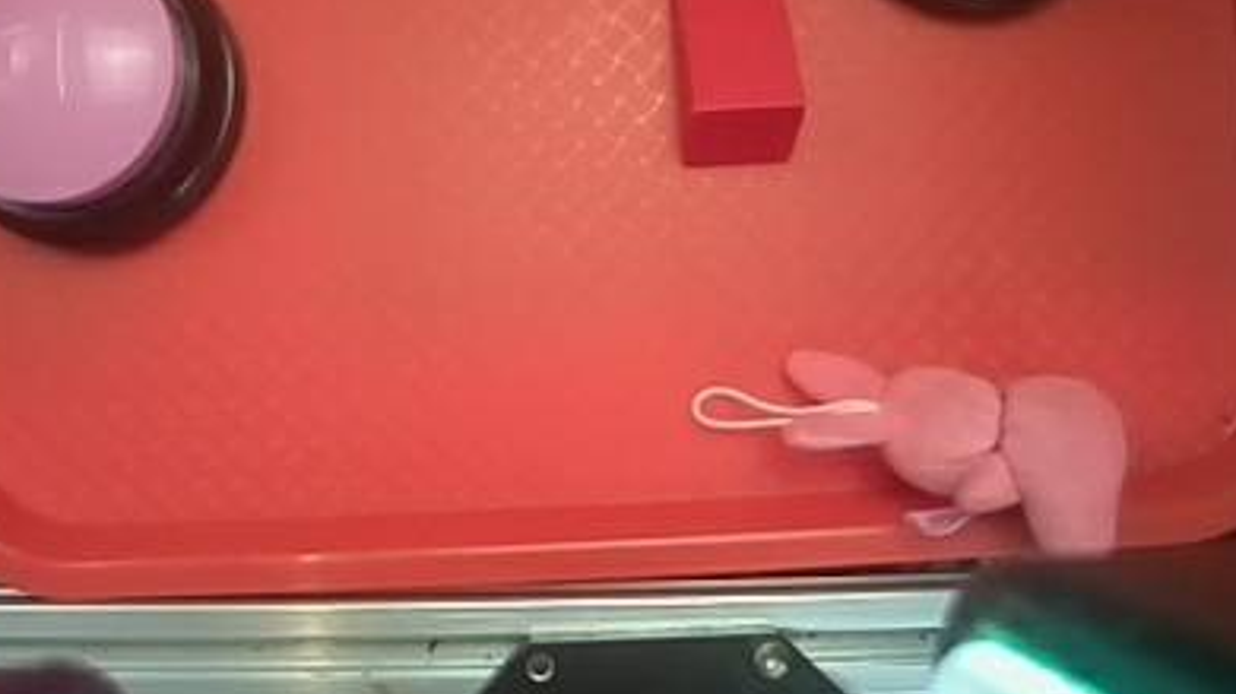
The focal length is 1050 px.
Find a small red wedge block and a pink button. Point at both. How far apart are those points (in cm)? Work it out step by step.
Small red wedge block: pixel (730, 49), depth ≈ 27.8 cm
Pink button: pixel (68, 80), depth ≈ 26.0 cm
Offset across the image ≈ 17.0 cm
Depth offset = 27.8 - 26.0 = 1.8 cm
Total distance = √(offset across the image² + depth offset²) = √(17.0² + 1.8²) = 17.1 cm
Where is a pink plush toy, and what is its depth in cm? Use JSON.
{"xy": [965, 438], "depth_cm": 26.3}
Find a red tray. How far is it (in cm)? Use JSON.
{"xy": [394, 375], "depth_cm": 29.1}
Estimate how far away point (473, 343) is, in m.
0.29
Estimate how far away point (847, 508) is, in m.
0.28
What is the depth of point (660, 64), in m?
0.30
